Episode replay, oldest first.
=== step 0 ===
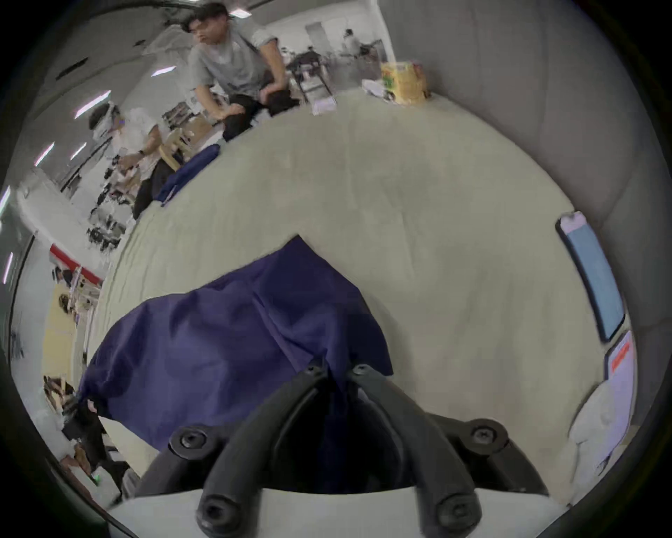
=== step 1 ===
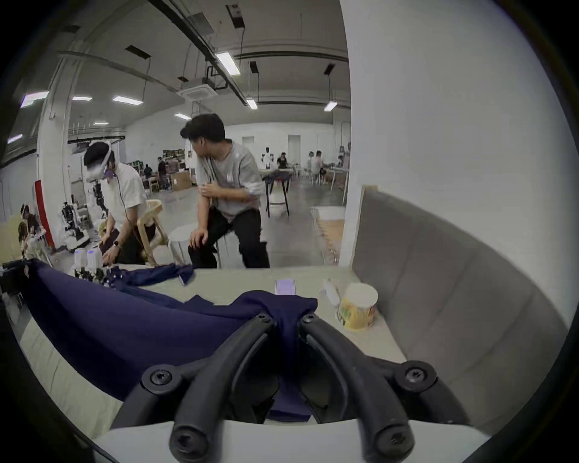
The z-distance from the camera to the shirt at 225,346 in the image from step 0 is 165 millimetres.
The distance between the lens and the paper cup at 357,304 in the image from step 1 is 429 millimetres.
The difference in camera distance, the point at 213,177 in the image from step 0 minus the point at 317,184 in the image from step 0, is 186 millimetres.
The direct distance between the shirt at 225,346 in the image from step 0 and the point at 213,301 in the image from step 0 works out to 62 millimetres.
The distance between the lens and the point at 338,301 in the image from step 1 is 546 millimetres.
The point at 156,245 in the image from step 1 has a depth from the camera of 1028 millimetres.
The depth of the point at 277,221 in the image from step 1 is 2801 millimetres.
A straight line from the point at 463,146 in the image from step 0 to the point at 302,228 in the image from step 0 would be 283 millimetres long.
